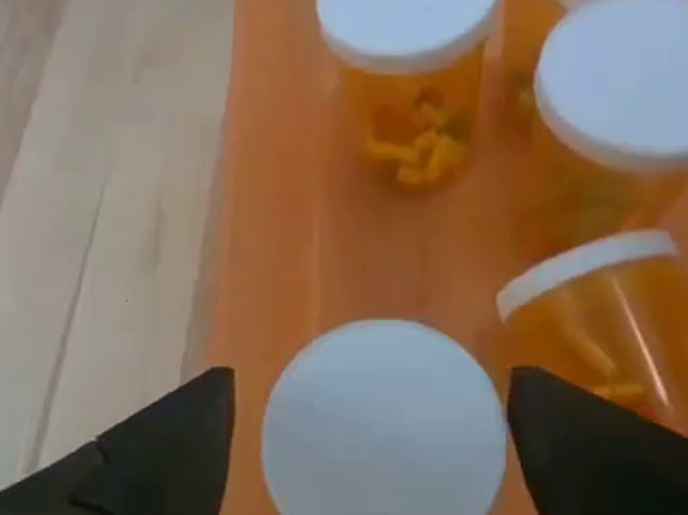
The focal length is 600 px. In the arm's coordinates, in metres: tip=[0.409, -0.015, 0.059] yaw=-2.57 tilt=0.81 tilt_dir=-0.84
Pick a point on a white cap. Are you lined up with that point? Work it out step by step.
White cap: at (385, 423)
Where the gripper would land, going straight down: (373, 388)
Offset right in the image ≈ 0.003 m
Offset up in the image ≈ -0.009 m
Image right, in the arm's axes = (cos(yaw), sin(yaw)) = (cos(-2.57), sin(-2.57)) = (-0.841, -0.541)
Image up, in the arm's axes = (-sin(yaw), cos(yaw)) = (0.541, -0.841)
Move = offset right * image right + offset up * image up = 0.003 * (-0.841, -0.541) + (-0.009) * (0.541, -0.841) = (-0.007, 0.006) m
New position = tip + move = (0.409, -0.015) + (-0.007, 0.006) = (0.402, -0.009) m
Distance to move = sqrt((-0.007)^2 + 0.006^2) = 0.009 m
Lined up (within 0.02 m)? 0.009 < 0.02, so yes
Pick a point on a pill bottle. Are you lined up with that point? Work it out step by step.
Pill bottle: at (652, 74)
Where the gripper would land, going straight down: (373, 388)
Offset right in the image ≈ 0.062 m
Offset up in the image ≈ 0.066 m
Image right, in the arm's axes = (cos(yaw), sin(yaw)) = (cos(-2.57), sin(-2.57)) = (-0.841, -0.541)
Image up, in the arm's axes = (-sin(yaw), cos(yaw)) = (0.541, -0.841)
Move = offset right * image right + offset up * image up = 0.062 * (-0.841, -0.541) + 0.066 * (0.541, -0.841) = (-0.016, -0.089) m
New position = tip + move = (0.409, -0.015) + (-0.016, -0.089) = (0.393, -0.104) m
Distance to move = sqrt((-0.016)^2 + (-0.089)^2) = 0.090 m
Lined up (within 0.02 m)? 0.090 >= 0.02, so no
